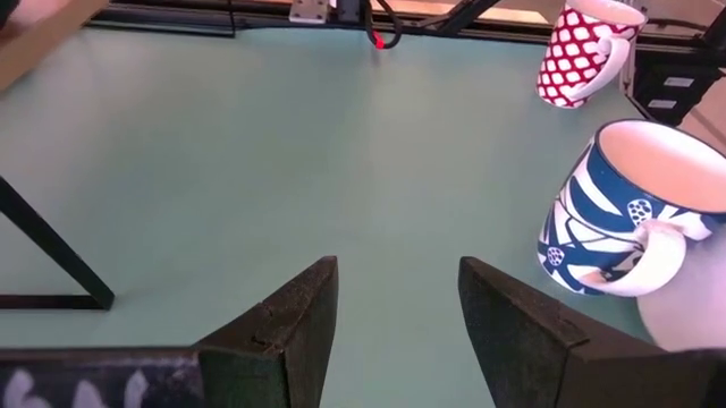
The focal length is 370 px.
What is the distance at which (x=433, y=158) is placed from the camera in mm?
359

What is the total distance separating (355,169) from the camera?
338 mm

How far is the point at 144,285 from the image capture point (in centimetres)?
24.3

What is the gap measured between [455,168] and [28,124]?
0.401 metres

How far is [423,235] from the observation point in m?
0.294

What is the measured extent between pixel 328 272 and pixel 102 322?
0.208 meters

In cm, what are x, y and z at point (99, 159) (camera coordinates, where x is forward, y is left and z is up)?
(31.7, 23.2, 4.2)

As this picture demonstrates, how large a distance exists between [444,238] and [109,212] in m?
0.261

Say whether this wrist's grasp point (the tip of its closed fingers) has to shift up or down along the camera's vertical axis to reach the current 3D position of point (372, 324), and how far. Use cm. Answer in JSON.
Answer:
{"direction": "down", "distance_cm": 5.7}

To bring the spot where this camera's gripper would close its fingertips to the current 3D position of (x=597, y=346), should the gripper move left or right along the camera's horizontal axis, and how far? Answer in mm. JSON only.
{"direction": "right", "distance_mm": 27}

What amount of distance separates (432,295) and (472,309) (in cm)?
16.9

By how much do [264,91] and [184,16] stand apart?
0.200 m

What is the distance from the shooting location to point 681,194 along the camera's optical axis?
0.226 m

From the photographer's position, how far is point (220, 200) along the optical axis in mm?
298

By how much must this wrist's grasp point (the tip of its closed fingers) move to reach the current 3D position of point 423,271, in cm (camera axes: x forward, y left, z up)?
(16.2, -3.2, -2.8)

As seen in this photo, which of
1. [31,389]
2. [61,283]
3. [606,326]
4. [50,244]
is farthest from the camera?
[61,283]

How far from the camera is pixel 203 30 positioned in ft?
1.608

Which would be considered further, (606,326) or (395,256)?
(395,256)

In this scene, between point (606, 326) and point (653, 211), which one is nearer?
point (606, 326)

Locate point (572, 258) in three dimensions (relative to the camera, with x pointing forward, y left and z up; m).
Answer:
(0.251, -0.141, -0.035)

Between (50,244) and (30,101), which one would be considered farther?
(30,101)

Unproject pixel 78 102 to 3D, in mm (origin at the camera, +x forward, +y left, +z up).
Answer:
(366, 289, 106)

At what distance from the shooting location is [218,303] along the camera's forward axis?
0.239 m

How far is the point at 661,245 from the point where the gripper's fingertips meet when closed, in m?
0.162

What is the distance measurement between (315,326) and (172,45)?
50.4 centimetres

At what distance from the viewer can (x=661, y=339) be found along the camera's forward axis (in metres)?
0.240

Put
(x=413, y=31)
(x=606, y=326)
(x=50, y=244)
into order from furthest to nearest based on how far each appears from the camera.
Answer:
(x=413, y=31), (x=50, y=244), (x=606, y=326)
